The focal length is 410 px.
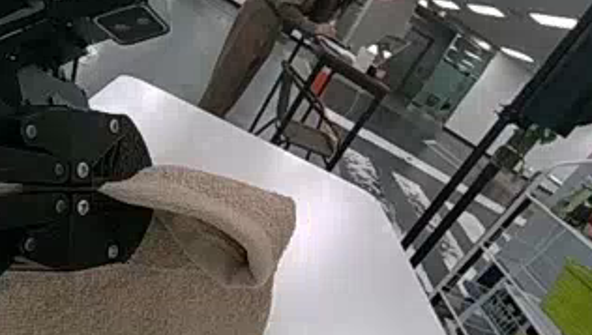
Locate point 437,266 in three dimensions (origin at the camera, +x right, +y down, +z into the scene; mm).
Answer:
(1121, 790, 3201)

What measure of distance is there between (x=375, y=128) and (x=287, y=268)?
6.266m

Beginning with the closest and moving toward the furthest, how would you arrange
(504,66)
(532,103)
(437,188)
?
(532,103)
(437,188)
(504,66)

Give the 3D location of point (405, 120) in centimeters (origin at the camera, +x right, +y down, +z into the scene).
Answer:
(205.8, -87.4, 771.7)

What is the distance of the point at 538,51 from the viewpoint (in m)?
6.887

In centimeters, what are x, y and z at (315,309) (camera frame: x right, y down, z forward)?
(2.3, 16.6, 46.8)

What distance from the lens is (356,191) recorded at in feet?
2.930

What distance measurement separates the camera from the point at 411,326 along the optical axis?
54.4cm

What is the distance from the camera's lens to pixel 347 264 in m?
0.597

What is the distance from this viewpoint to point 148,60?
3.298 m

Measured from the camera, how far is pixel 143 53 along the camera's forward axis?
336.4 cm

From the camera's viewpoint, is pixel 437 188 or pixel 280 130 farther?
pixel 437 188

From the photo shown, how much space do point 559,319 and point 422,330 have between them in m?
1.078

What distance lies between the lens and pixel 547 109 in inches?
72.18

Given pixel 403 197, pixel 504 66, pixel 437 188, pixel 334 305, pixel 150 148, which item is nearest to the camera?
pixel 334 305

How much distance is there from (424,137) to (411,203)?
3769mm

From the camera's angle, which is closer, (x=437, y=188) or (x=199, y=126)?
(x=199, y=126)

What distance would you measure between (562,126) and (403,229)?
70.53 inches

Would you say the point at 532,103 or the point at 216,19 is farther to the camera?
the point at 216,19

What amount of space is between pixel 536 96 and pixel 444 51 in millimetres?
5926

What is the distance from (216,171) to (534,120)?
1.741 m

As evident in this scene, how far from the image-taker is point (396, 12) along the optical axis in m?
6.946

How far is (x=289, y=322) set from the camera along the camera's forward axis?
425 mm
